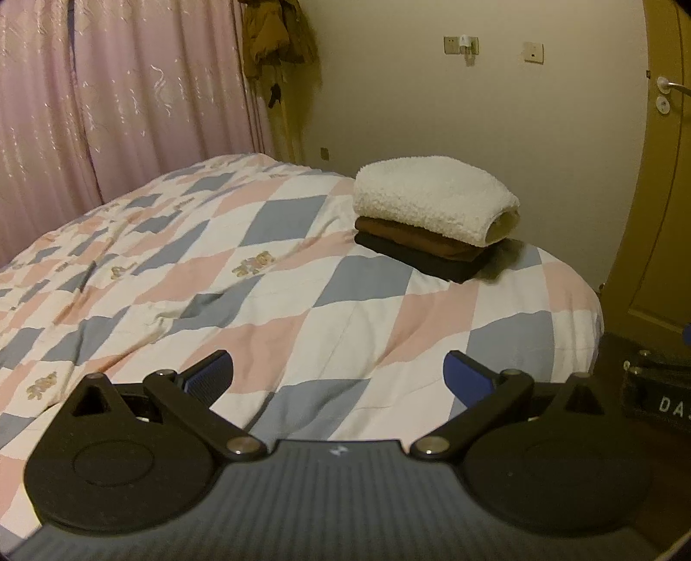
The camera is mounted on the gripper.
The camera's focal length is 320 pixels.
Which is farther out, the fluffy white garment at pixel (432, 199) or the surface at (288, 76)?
The surface at (288, 76).

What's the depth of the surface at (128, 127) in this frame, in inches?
54.8 inches.

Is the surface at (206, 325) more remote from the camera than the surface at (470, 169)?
No.

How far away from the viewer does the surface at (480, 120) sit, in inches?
49.7 inches.

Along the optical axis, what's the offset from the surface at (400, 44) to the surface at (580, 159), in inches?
-13.2 inches.

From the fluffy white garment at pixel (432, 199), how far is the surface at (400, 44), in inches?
54.2 inches.

